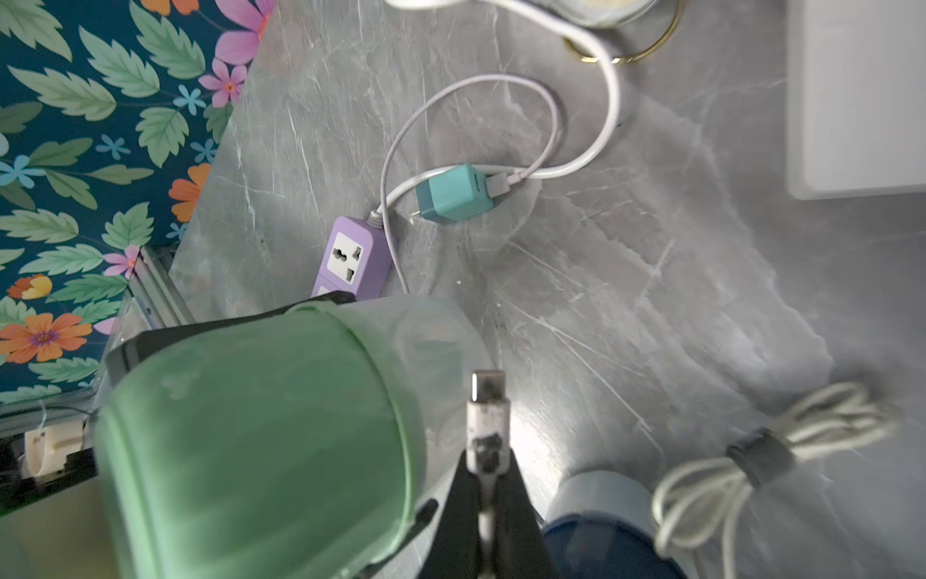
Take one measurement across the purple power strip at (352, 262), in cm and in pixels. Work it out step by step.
Physical span ≈ 6.0 cm
Opposite edges: (323, 254), (388, 273)
Apparent span = √((388 - 323)² + (273 - 254)²) = 68 px
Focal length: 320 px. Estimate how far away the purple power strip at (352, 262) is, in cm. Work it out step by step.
Depth = focal length · physical span / apparent span = 320 · 6.0 / 68 = 28.2 cm
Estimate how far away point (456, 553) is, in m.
0.06
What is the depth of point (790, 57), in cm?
18.2
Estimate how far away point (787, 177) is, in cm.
18.4
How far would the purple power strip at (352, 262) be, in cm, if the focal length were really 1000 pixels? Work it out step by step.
Depth = focal length · physical span / apparent span = 1000 · 6.0 / 68 = 88.2 cm
